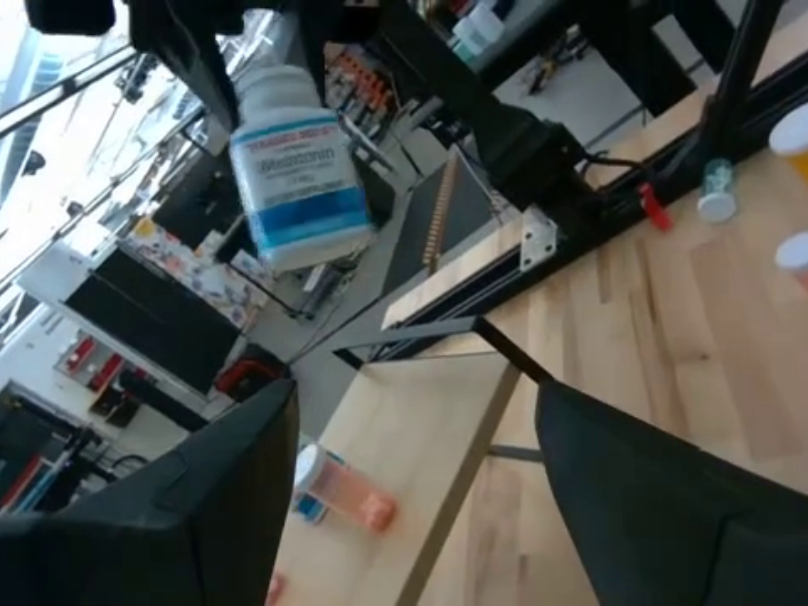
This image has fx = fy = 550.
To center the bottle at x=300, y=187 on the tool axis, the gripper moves 1.7 in to the left and 0.8 in up.
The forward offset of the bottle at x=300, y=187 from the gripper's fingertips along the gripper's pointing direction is 6.3 in.
